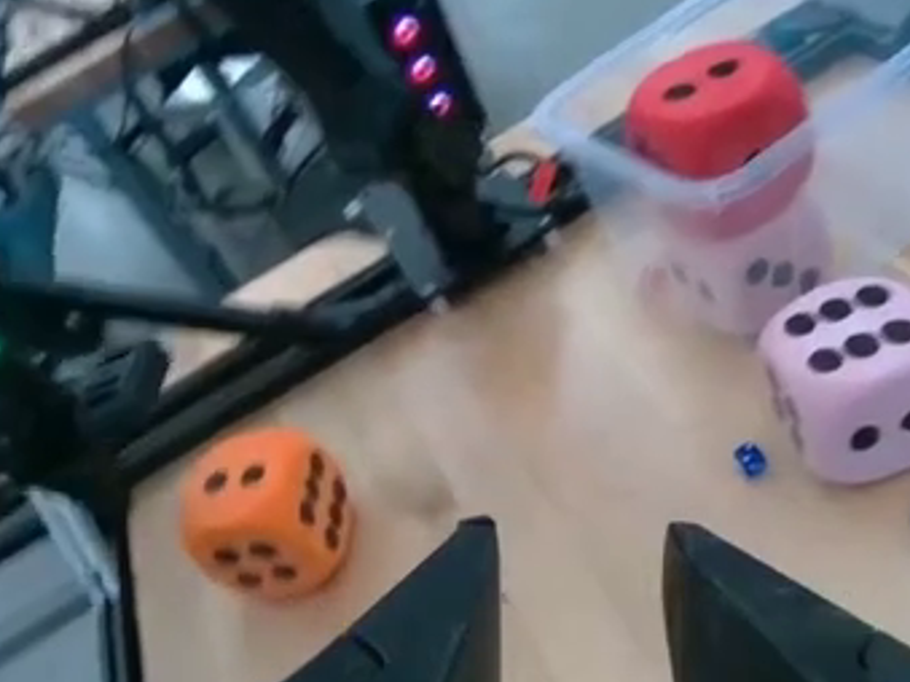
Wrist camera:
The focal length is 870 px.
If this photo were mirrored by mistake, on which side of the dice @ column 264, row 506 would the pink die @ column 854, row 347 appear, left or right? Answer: left
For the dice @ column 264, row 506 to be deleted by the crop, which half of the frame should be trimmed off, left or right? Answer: left
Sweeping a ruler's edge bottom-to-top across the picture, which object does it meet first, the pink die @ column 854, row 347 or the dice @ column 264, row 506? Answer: the dice
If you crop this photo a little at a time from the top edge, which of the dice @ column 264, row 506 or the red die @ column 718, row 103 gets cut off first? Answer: the red die
